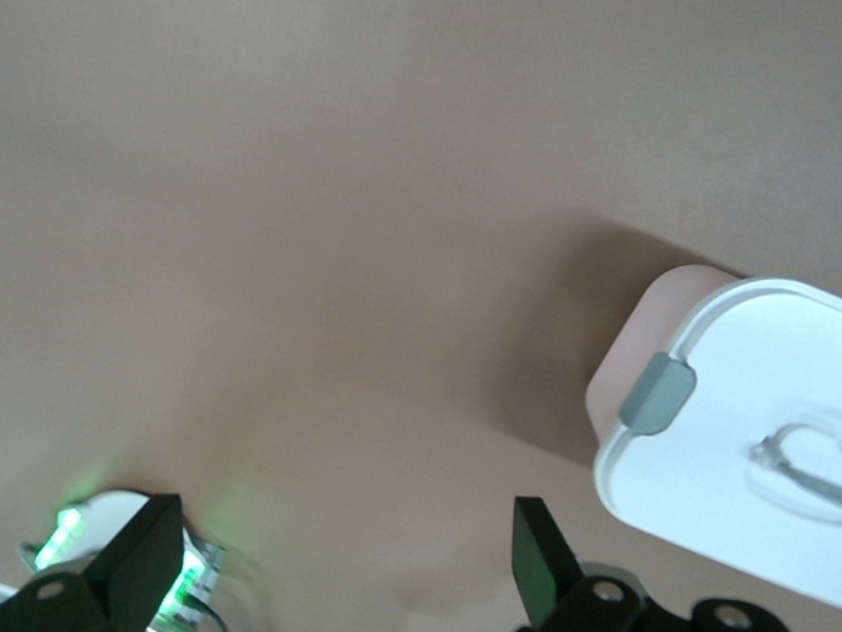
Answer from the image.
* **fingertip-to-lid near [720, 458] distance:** 16.0 in.
